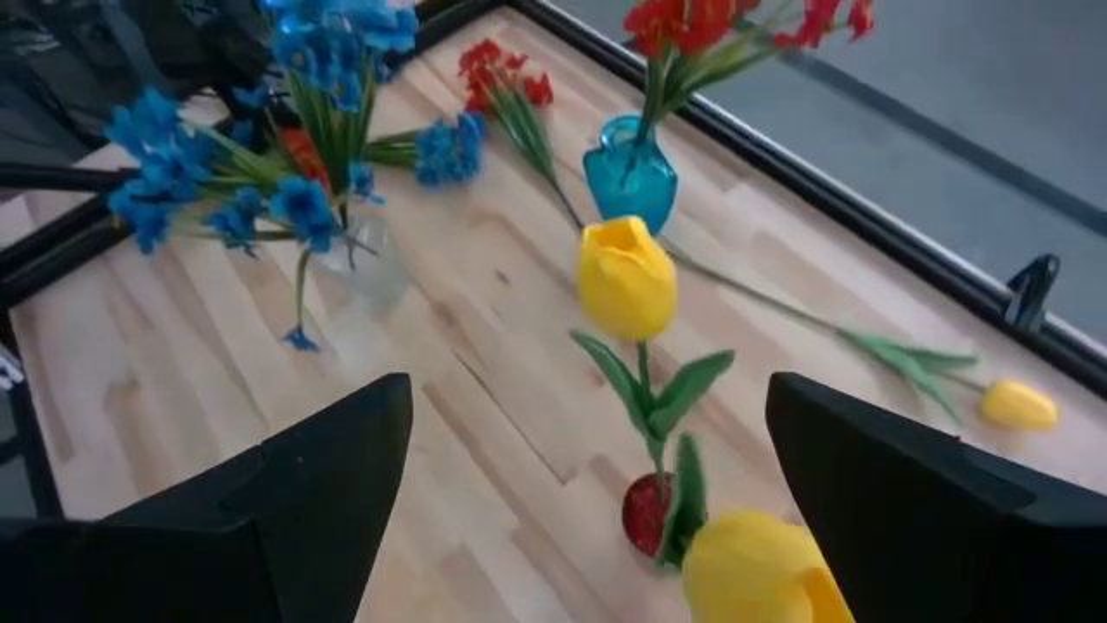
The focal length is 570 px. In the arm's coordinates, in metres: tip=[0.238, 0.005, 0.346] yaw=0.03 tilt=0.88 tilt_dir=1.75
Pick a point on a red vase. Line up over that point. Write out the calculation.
Red vase: pixel (644, 507)
Where the gripper would land: (647, 544)
Error right in the picture ≈ 0.000 m
Error up in the picture ≈ 0.019 m
Picture right, in the arm's axes = (cos(yaw), sin(yaw)) = (cos(0.03), sin(0.03)) = (1.000, 0.030)
Picture up, in the arm's axes = (-sin(yaw), cos(yaw)) = (-0.030, 1.000)
Move = error right × picture right + error up × picture up = 0.000 × (1.000, 0.030) + 0.019 × (-0.030, 1.000) = (-0.001, 0.019) m
New position = tip + move = (0.238, 0.005) + (-0.001, 0.019) = (0.237, 0.024) m
Distance to move = √((-0.001)² + 0.019²) = 0.019 m
Lined up before the move (within 0.02 m)? 0.019 < 0.02, so yes
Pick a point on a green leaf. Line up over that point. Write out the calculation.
Green leaf: pixel (685, 518)
Where the gripper would land: (647, 544)
Error right in the picture ≈ 0.018 m
Error up in the picture ≈ -0.004 m
Picture right, in the arm's axes = (cos(yaw), sin(yaw)) = (cos(0.03), sin(0.03)) = (1.000, 0.030)
Picture up, in the arm's axes = (-sin(yaw), cos(yaw)) = (-0.030, 1.000)
Move = error right × picture right + error up × picture up = 0.018 × (1.000, 0.030) + (-0.004) × (-0.030, 1.000) = (0.018, -0.003) m
New position = tip + move = (0.238, 0.005) + (0.018, -0.003) = (0.256, 0.002) m
Distance to move = √(0.018² + (-0.003)²) = 0.018 m
Lined up before the move (within 0.02 m)? 0.018 < 0.02, so yes
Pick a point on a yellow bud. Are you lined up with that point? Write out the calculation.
Yellow bud: pixel (625, 269)
Where the gripper would land: (647, 544)
Error right in the picture ≈ 0.004 m
Error up in the picture ≈ 0.056 m
Picture right, in the arm's axes = (cos(yaw), sin(yaw)) = (cos(0.03), sin(0.03)) = (1.000, 0.030)
Picture up, in the arm's axes = (-sin(yaw), cos(yaw)) = (-0.030, 1.000)
Move = error right × picture right + error up × picture up = 0.004 × (1.000, 0.030) + 0.056 × (-0.030, 1.000) = (0.002, 0.056) m
New position = tip + move = (0.238, 0.005) + (0.002, 0.056) = (0.240, 0.061) m
Distance to move = √(0.002² + 0.056²) = 0.056 m
Lined up (within 0.02 m)? 0.056 ≥ 0.02, so no
